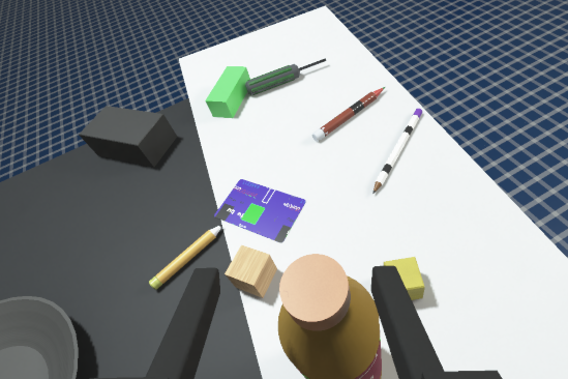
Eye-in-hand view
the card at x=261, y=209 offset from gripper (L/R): Left: 0.036m.
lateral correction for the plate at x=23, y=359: Left: 0.242m.
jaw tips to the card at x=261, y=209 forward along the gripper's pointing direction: 0.216m.
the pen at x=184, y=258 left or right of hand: Left.
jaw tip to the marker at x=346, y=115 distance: 0.305m.
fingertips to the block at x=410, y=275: 0.159m.
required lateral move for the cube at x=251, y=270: Left.
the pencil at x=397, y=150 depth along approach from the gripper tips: 0.240m.
